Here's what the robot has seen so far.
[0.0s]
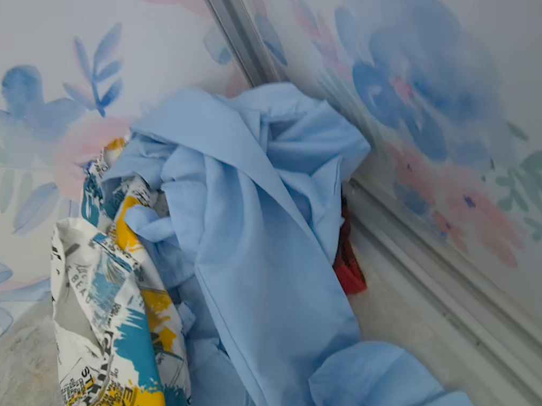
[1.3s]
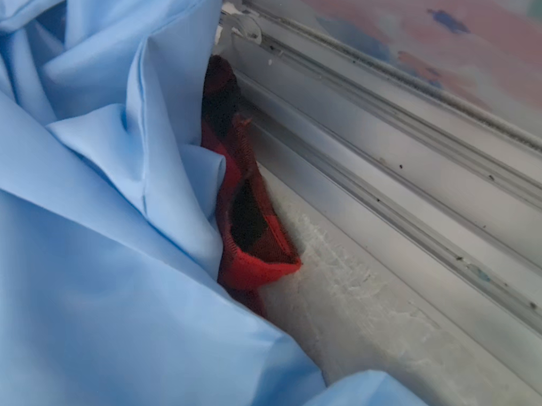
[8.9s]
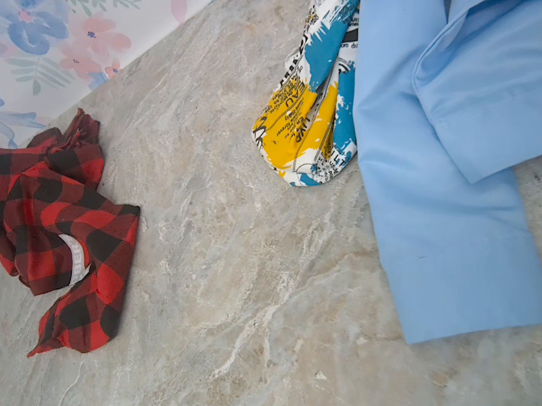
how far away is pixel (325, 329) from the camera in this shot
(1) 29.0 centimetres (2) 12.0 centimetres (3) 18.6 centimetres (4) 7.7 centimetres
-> (1) 29.0 centimetres
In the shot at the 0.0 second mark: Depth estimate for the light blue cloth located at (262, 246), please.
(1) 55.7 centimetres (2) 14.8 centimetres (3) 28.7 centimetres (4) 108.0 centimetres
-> (3) 28.7 centimetres
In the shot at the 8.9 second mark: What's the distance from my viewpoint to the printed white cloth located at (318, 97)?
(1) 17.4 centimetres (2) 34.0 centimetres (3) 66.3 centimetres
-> (2) 34.0 centimetres
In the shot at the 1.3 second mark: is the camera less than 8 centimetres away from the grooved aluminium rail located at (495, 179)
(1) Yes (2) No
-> (2) No
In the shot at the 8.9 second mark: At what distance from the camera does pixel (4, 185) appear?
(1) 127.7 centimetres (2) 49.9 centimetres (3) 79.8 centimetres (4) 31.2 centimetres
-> (2) 49.9 centimetres
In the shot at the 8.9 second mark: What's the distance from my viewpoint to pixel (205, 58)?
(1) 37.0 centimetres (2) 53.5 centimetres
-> (2) 53.5 centimetres
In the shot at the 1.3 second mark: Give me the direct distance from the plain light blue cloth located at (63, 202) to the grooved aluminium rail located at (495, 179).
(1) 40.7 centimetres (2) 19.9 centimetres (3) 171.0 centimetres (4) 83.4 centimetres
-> (2) 19.9 centimetres
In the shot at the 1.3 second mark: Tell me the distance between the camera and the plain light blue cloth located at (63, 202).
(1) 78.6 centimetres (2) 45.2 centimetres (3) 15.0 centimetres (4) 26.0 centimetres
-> (3) 15.0 centimetres
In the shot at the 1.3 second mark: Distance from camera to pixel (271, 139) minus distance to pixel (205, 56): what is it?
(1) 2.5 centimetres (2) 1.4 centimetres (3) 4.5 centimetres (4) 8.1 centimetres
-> (3) 4.5 centimetres
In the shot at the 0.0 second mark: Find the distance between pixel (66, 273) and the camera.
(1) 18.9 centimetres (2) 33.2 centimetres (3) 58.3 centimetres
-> (2) 33.2 centimetres
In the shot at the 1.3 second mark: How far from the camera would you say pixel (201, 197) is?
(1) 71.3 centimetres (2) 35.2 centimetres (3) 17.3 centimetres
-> (3) 17.3 centimetres
